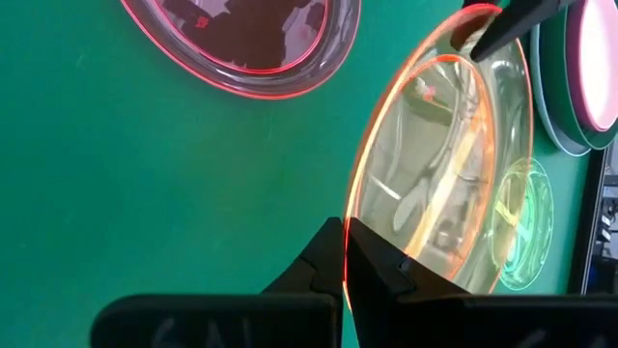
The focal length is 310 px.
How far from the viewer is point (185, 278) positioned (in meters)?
0.18

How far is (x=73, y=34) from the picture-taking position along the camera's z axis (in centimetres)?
14.2

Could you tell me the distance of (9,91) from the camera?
132 millimetres

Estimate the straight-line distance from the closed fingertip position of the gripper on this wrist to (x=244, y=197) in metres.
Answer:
0.10

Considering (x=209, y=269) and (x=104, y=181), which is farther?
(x=209, y=269)

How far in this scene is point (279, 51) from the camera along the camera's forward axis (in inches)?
7.76

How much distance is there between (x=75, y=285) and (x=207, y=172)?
3.24 inches

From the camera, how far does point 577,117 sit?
398mm

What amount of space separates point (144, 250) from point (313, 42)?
163 mm

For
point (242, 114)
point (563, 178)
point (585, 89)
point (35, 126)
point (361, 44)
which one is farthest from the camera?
point (563, 178)

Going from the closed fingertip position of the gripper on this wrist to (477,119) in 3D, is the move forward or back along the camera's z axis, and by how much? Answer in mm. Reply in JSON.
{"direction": "forward", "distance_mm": 46}

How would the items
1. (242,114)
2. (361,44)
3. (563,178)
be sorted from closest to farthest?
(242,114) < (361,44) < (563,178)

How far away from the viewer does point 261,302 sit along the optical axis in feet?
0.12

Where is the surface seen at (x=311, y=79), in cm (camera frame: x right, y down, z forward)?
(-0.1, -6.3, 21.1)

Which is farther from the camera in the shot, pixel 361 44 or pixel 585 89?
pixel 585 89

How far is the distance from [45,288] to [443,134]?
19.8 cm

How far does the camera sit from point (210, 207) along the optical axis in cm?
18.2

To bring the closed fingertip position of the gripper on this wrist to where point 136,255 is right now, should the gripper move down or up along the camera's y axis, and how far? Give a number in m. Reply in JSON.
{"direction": "down", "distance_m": 0.024}

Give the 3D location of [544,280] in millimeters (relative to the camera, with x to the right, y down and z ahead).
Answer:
(323, 149, 432)

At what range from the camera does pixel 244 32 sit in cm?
18.4

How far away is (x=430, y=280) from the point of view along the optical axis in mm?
63

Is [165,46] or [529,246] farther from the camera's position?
[529,246]

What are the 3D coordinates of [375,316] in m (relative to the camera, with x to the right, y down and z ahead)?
(0.014, 0.032, 0.069)

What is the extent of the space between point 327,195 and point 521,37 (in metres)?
0.34

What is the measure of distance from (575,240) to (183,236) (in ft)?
1.91

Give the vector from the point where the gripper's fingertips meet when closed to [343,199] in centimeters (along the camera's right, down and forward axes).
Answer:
(1.3, 0.1, 12.6)

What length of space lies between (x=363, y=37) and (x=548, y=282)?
0.44 m
